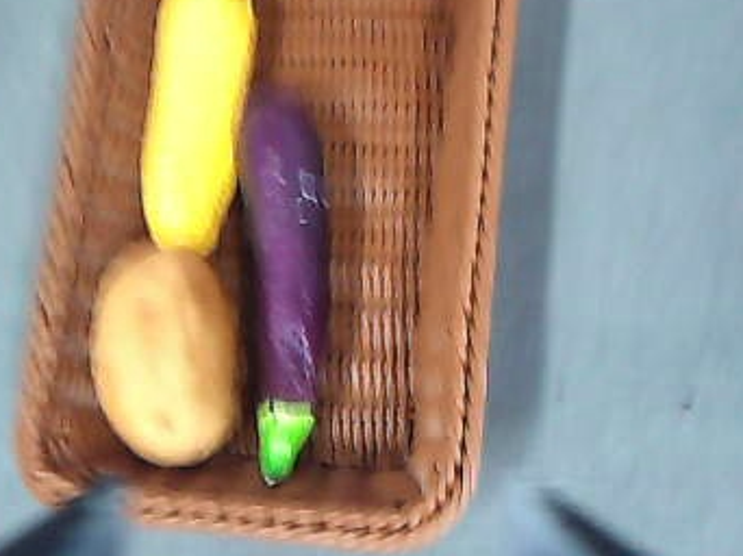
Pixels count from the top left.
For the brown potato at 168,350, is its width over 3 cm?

yes

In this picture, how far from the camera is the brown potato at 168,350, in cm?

Depth: 40.4 cm.

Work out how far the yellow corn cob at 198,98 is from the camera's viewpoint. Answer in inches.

Roughly 17.4 in from the viewpoint.

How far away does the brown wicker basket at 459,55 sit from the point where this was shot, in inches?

The depth is 17.4 in.

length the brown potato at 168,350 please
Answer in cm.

Somewhere around 9.2 cm.

